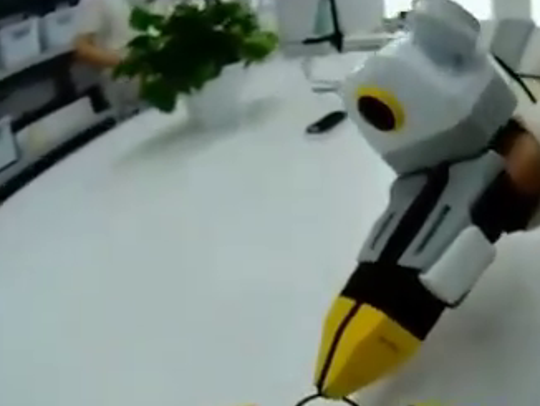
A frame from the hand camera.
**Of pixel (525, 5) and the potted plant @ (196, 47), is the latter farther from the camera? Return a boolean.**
False

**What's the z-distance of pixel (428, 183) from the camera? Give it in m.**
0.171 metres

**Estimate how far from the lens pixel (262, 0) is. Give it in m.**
3.820 metres

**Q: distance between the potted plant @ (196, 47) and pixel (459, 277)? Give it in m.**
0.655 metres

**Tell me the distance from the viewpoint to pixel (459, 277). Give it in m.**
0.125 metres

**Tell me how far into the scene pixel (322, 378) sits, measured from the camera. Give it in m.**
0.146 metres

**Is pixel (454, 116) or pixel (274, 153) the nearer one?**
Pixel (454, 116)

